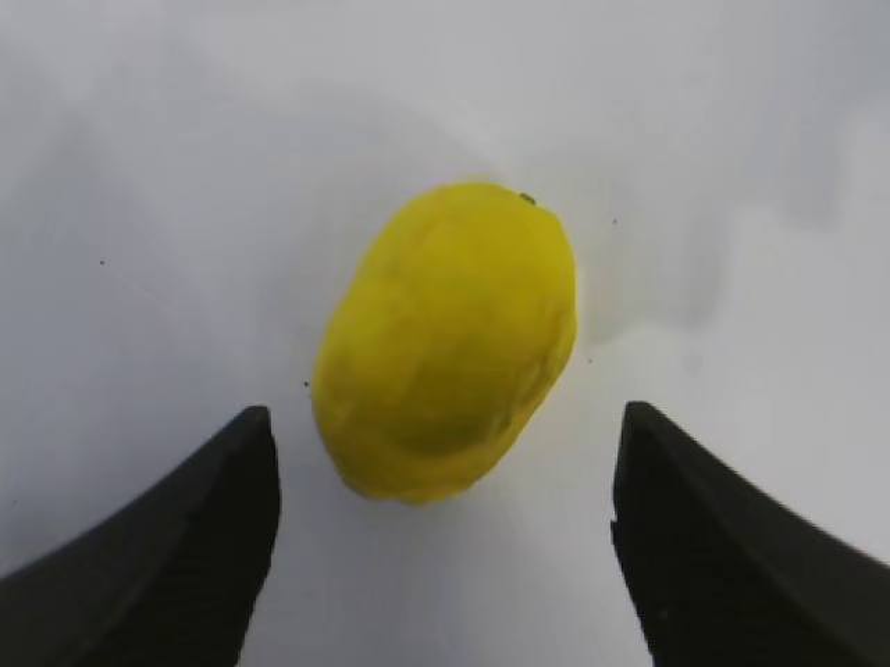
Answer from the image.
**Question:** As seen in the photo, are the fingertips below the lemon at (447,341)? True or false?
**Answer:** true

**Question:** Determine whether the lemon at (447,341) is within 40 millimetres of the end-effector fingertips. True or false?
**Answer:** true

